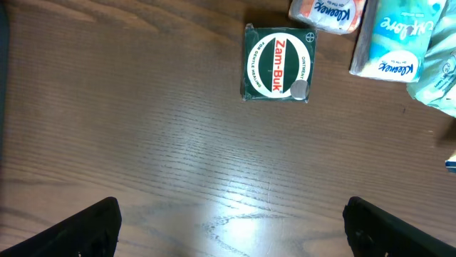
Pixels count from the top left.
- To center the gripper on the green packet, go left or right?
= right
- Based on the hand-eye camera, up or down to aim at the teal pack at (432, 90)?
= up
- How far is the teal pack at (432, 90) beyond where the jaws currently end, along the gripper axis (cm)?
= 12.3
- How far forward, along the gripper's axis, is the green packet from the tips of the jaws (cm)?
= 13.5
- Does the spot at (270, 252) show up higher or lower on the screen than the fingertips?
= lower
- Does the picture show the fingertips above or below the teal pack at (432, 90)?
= below
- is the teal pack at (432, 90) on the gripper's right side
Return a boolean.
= true
